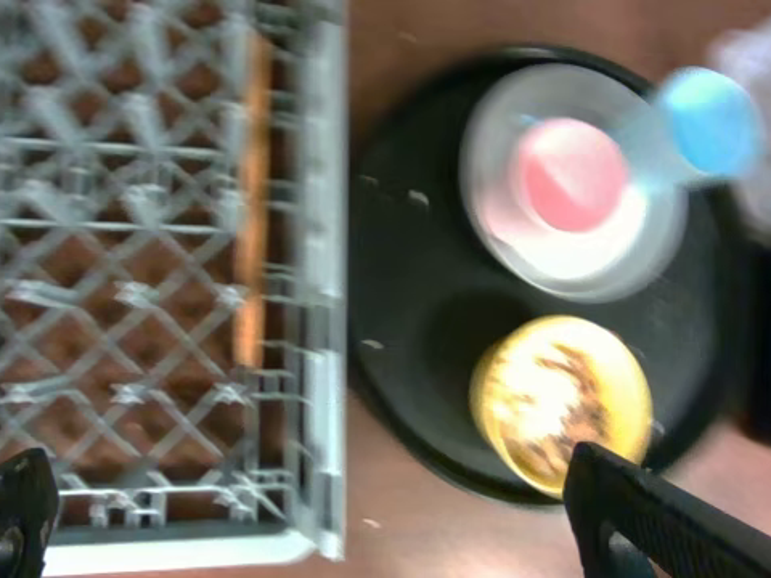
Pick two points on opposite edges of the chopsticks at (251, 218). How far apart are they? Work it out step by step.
Actual span: about 24.0 cm
Edge pixels: (247, 368), (257, 32)
Span in pixels = sqrt((257 - 247)^2 + (368 - 32)^2) = 336 px
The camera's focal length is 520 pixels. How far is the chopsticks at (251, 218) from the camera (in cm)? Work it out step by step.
Depth = focal length * actual span / span in pixels = 520 * 24.0 / 336 = 37.1 cm
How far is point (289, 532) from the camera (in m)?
0.339
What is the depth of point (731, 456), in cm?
43.2
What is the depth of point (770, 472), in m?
0.436
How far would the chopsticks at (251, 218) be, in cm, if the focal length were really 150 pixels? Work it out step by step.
Depth = focal length * actual span / span in pixels = 150 * 24.0 / 336 = 10.7 cm
